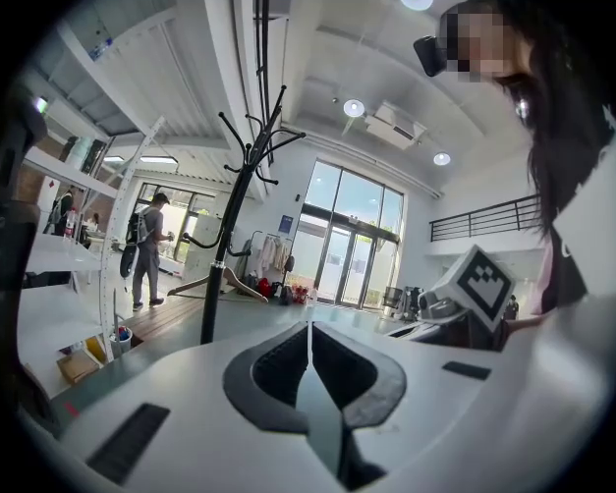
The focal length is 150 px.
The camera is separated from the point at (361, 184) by 4.56 m.
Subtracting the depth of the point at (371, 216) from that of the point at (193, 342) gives -3.42 m.
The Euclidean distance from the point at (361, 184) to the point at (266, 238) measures 3.50 m.
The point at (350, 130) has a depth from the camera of 3.93 m.
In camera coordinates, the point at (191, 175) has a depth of 3.44 m.
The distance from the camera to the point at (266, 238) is 3.46 m.
